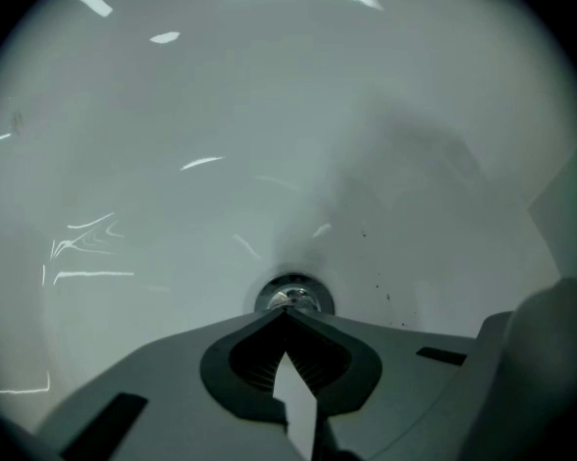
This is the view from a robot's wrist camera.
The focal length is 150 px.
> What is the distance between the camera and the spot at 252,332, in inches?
It's roughly 2.9 inches from the lens.
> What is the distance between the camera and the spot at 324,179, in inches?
It's roughly 8.5 inches from the lens.
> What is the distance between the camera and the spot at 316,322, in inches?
It's roughly 3.3 inches from the lens.
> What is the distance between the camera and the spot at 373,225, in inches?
It's roughly 8.2 inches from the lens.
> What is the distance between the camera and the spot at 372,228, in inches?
It's roughly 8.2 inches from the lens.
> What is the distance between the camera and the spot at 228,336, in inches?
It's roughly 2.6 inches from the lens.
